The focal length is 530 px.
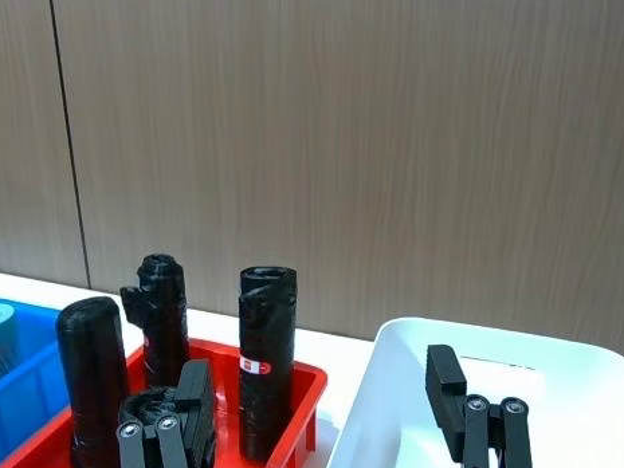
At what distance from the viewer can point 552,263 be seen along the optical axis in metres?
0.542

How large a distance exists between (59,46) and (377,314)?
506mm

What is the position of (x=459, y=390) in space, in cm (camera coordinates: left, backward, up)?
(-4.1, -14.8, -4.3)

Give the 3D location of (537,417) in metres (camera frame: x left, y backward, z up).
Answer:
(-0.190, -0.453, -0.154)

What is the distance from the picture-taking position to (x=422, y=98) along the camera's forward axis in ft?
1.722

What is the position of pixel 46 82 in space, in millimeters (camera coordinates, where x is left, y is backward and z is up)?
(337, -653, 192)

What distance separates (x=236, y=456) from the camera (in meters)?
0.462

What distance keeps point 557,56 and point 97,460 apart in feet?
1.668

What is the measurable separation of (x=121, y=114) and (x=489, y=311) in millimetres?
489

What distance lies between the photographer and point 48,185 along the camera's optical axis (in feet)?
2.319

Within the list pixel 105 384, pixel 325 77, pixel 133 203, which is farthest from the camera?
pixel 133 203

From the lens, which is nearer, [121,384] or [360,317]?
[121,384]

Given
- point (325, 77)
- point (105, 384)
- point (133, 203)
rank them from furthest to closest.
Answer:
point (133, 203) > point (325, 77) > point (105, 384)

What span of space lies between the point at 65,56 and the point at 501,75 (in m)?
0.509

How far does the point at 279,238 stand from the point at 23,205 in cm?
38.3

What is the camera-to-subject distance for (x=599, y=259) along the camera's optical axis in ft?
1.728

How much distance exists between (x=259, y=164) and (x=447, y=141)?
8.31 inches

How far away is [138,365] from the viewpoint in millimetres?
480

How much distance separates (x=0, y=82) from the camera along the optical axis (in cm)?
67.3

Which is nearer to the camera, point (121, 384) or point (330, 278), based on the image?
point (121, 384)

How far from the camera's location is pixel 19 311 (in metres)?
0.552

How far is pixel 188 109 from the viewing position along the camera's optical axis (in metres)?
0.609

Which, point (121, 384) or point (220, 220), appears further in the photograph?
point (220, 220)
